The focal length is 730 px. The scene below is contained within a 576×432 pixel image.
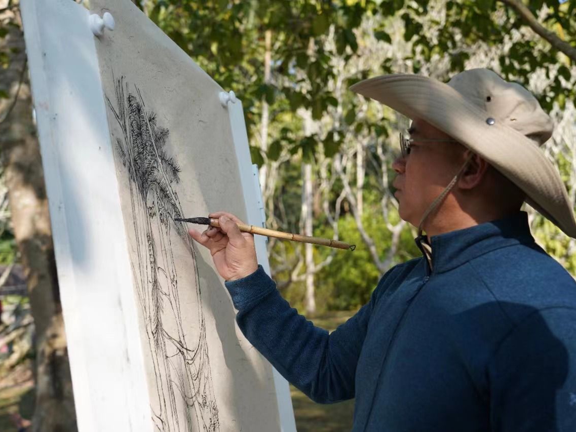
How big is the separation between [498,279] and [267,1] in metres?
3.69

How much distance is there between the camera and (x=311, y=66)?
474 cm

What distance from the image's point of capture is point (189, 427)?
142cm

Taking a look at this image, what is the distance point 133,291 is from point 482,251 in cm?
62

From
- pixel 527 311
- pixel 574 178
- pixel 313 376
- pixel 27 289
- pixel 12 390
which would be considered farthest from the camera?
pixel 574 178

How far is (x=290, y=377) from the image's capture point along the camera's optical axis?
5.63 ft

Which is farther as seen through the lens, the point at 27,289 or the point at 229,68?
the point at 229,68

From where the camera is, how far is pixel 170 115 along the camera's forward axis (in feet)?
5.39

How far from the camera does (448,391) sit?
1197mm

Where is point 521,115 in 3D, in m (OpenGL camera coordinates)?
(0.43, 0.18, -1.33)

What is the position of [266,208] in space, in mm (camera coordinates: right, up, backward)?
(-511, 183, -17605)

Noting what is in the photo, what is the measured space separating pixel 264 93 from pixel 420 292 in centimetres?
323

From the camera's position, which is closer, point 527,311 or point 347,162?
point 527,311

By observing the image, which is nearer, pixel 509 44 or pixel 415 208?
pixel 415 208

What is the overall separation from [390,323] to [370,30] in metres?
10.6

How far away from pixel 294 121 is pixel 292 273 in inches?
146

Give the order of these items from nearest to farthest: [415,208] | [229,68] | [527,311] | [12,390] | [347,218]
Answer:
1. [527,311]
2. [415,208]
3. [229,68]
4. [12,390]
5. [347,218]

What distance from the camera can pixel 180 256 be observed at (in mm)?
1526

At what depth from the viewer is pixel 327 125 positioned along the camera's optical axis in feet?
47.7

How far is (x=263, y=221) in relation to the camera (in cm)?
209

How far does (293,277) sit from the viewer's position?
17.3 metres

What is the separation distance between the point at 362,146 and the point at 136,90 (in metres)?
11.7

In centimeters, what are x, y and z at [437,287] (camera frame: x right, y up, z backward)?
(27, -13, -132)
